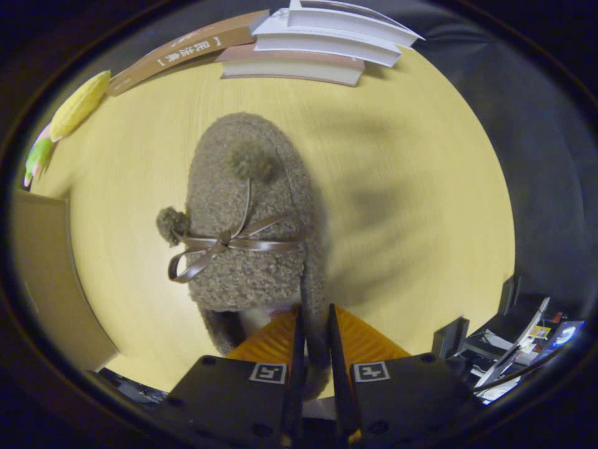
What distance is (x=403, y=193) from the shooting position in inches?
6.95

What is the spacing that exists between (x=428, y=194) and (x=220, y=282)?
8.05 inches

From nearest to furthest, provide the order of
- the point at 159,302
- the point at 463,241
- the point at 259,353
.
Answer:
the point at 259,353
the point at 159,302
the point at 463,241

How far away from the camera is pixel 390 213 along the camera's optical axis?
6.86 inches

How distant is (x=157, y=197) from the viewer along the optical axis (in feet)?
0.530

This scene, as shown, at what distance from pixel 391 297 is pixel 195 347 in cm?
20.8

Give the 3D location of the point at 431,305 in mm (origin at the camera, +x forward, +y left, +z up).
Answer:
(172, -143, -101)

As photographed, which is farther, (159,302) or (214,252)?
(159,302)

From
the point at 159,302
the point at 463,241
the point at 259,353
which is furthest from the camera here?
the point at 463,241

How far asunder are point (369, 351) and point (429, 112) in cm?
29.9

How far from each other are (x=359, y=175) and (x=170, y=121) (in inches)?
8.65

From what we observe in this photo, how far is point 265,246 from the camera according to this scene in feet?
0.291

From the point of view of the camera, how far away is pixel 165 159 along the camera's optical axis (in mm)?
165

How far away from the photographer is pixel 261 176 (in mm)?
100

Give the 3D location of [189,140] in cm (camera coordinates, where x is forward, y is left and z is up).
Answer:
(16.8, 11.3, 9.7)

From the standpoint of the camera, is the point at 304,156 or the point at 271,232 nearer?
the point at 271,232

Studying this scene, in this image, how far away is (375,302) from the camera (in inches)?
6.62

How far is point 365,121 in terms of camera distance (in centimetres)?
18.0

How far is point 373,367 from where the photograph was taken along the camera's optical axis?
0.185 ft

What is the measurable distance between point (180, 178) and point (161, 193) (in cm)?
2.7

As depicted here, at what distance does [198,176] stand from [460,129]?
321mm

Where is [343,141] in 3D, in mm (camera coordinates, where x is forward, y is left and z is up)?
(177, -40, 91)

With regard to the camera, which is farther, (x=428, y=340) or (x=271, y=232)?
(x=428, y=340)
